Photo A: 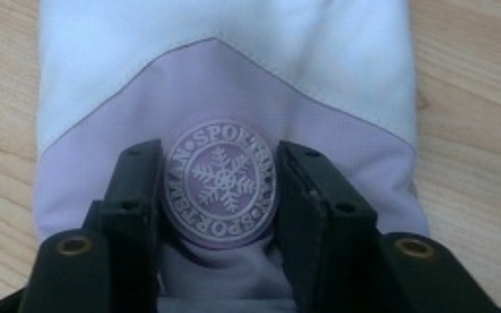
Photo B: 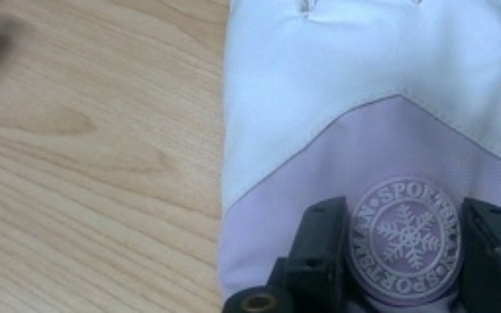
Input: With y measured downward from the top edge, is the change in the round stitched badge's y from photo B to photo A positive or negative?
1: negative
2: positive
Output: 1
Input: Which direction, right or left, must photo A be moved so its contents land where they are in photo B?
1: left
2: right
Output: 2
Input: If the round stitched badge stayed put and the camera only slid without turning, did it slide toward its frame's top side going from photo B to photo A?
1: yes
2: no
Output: 2
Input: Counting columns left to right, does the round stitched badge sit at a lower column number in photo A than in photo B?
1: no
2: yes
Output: 2
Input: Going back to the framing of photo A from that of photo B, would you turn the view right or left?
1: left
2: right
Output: 2
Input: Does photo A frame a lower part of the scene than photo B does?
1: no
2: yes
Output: 2
